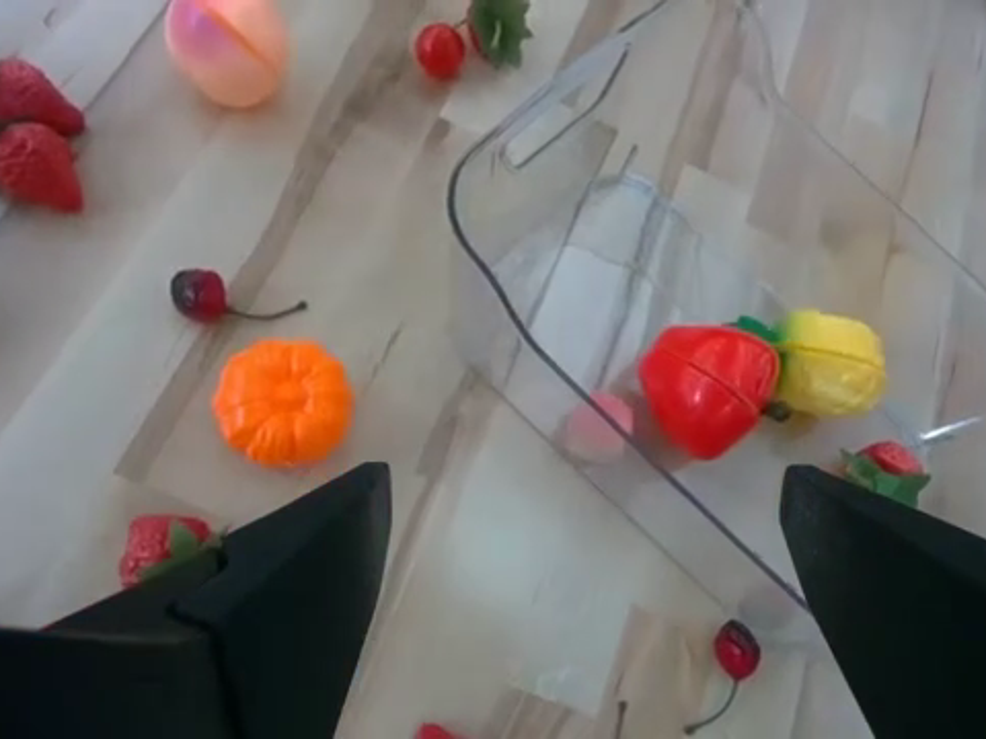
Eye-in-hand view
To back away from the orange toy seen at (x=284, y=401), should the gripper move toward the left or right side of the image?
right
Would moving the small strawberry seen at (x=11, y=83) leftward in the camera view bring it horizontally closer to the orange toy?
no
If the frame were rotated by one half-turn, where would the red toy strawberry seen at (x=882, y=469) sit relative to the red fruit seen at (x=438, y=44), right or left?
left
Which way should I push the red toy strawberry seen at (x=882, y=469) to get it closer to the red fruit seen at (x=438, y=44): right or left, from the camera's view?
left
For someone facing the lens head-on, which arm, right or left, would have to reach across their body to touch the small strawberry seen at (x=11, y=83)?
left
